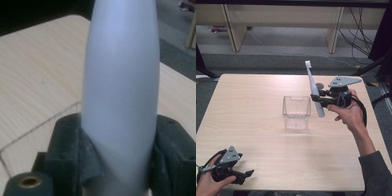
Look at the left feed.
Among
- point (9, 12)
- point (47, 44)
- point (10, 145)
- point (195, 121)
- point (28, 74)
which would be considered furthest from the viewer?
point (9, 12)

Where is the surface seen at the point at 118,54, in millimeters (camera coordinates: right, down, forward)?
(6, -12, 83)

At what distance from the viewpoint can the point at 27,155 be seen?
0.819ft

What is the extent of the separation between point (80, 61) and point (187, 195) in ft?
1.51

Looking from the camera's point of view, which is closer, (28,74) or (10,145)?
(10,145)

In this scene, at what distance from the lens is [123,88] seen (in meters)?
0.08

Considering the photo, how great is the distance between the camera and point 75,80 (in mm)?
479

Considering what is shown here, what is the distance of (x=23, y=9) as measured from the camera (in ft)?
2.30

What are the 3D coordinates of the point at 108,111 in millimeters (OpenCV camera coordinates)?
(3, 4, 85)

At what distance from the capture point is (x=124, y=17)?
0.08 m

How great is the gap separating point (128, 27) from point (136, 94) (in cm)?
1.9

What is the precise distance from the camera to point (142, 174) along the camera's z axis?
0.296 feet

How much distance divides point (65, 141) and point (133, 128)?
0.02 m

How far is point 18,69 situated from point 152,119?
444 mm

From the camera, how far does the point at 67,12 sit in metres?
0.78

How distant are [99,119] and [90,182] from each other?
0.02 meters

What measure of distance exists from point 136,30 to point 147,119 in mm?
27

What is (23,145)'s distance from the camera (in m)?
0.24

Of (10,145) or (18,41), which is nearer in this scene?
(10,145)

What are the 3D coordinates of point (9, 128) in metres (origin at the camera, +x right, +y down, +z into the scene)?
(-0.125, 0.043, 0.390)

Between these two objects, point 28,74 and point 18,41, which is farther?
point 18,41

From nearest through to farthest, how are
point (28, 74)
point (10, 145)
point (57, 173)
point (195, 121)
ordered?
point (57, 173) → point (10, 145) → point (195, 121) → point (28, 74)

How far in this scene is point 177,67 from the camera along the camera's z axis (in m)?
1.57
